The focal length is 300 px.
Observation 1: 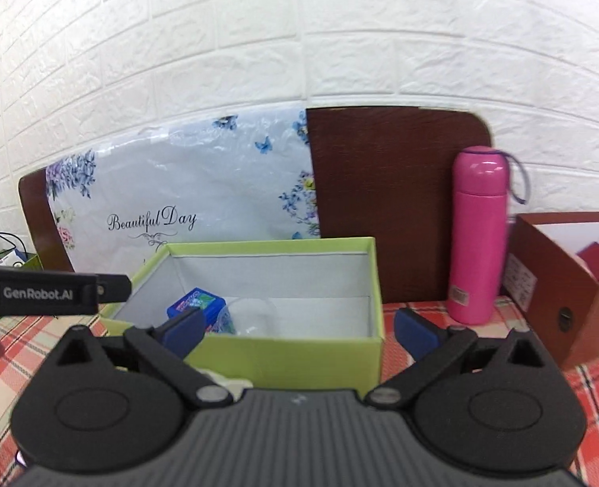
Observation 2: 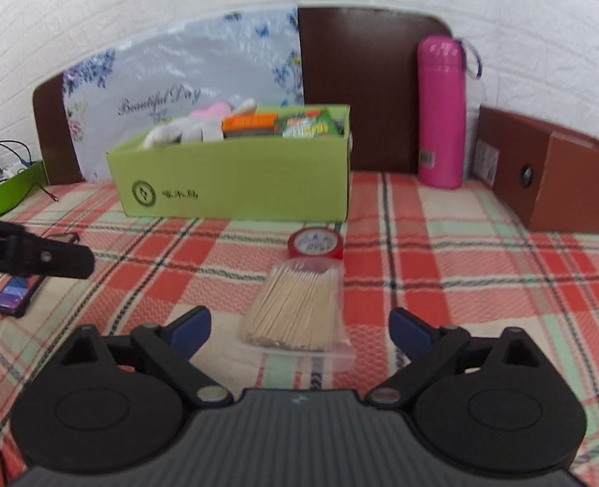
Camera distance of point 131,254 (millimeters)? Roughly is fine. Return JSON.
{"result_mm": 268}
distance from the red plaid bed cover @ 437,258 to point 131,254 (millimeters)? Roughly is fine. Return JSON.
{"result_mm": 294}
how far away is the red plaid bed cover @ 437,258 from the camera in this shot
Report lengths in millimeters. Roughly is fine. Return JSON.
{"result_mm": 239}
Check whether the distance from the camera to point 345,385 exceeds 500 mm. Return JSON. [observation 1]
{"result": false}
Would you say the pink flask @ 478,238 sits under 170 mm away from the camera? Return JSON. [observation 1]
{"result": false}
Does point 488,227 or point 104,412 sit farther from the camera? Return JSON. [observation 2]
{"result": "point 488,227"}
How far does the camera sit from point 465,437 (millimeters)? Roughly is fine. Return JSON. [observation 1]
{"result_mm": 39}
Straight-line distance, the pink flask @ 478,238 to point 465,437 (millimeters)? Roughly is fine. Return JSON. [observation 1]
{"result_mm": 278}
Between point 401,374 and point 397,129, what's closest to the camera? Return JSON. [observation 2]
{"result": "point 401,374"}
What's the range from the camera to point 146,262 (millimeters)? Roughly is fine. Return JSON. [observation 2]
{"result_mm": 256}
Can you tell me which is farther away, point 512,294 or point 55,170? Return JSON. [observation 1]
{"result": "point 55,170"}
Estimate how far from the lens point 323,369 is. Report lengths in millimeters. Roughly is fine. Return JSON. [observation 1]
{"result_mm": 221}
